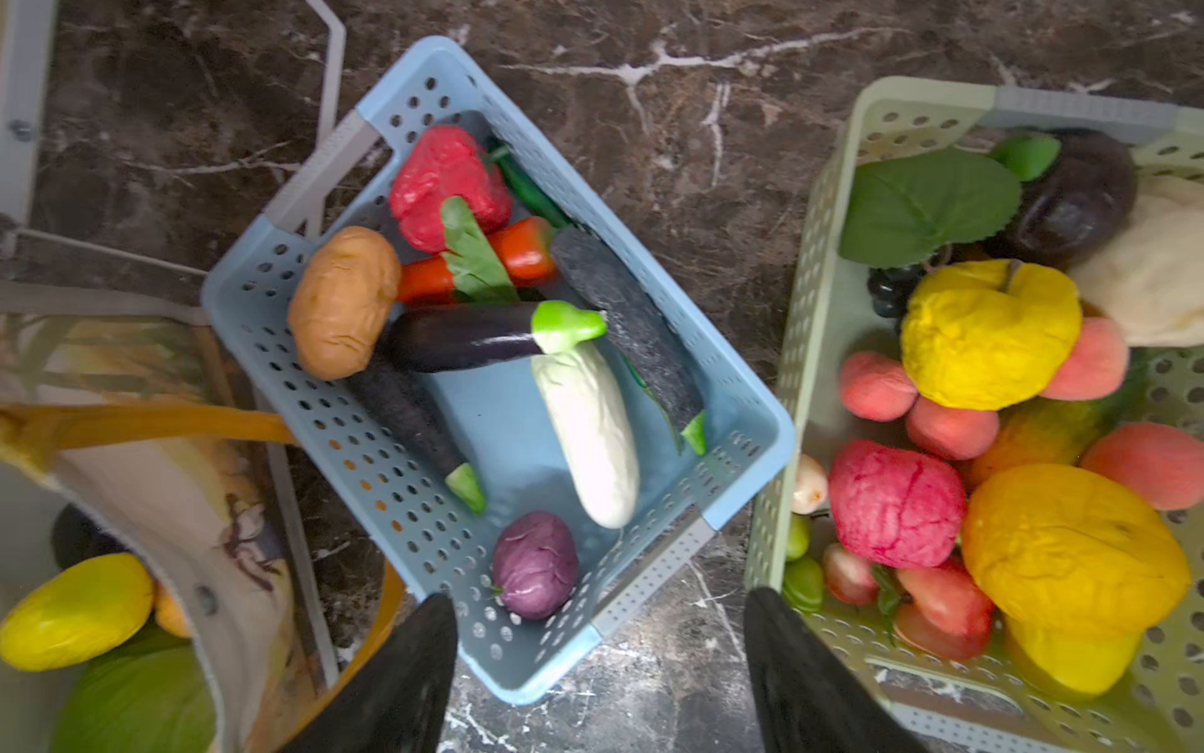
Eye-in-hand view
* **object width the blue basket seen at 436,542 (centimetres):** 21
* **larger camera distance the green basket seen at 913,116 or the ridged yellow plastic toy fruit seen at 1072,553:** green basket
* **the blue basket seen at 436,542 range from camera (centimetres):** 27
